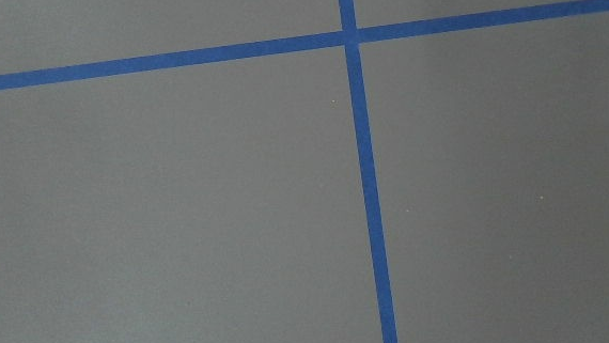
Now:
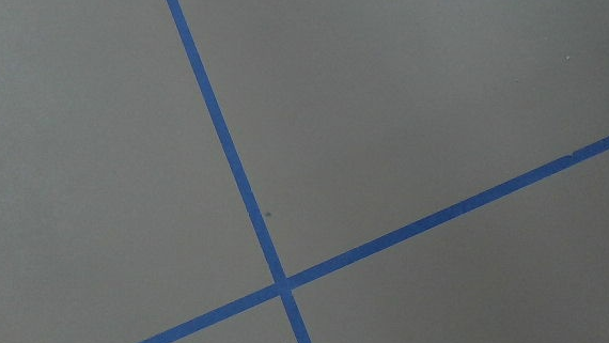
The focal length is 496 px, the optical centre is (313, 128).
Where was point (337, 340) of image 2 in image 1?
[394, 109]
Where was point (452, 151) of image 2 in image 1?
out of view
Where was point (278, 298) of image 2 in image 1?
[341, 48]
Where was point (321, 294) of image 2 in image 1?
[390, 56]
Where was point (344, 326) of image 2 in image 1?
[406, 97]
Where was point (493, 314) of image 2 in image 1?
[570, 129]
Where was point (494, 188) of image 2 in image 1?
out of view
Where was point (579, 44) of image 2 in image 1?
out of view
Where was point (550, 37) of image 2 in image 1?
out of view
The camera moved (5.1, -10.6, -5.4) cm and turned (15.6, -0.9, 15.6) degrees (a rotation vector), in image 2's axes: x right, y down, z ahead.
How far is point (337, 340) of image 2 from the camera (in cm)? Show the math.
In image 1: (394, 109)
Lens distortion: small
Without the rotation = (394, 109) rotated by (-15.6, 0.9, -15.6) degrees = (414, 222)
Parallax in y = 222 - 340 = -118 px
Pixels from centre = 222 - 128 = 94 px
Depth = (focal length × move down - pixels from centre × move ahead) / parallax = (496 × (-10.6) - 94 × (-5.4)) / (-118) = (-5257.6 - (-507.6)) / (-118) = -4750 / (-118) = 40.3 cm
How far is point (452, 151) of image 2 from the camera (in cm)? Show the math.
In image 1: out of view, so can't triangulate
Depth ≈ 43.4 cm
